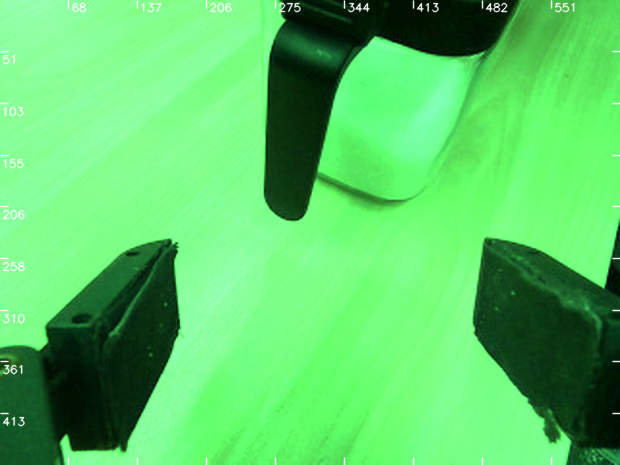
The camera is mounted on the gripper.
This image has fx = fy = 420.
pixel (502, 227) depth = 168 millimeters.
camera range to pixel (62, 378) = 61 millimeters.
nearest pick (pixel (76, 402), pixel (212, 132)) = Pixel (76, 402).
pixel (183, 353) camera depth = 130 millimeters.
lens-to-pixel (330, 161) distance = 163 millimeters.
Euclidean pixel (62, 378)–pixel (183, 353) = 71 millimeters.
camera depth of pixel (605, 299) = 70 millimeters.
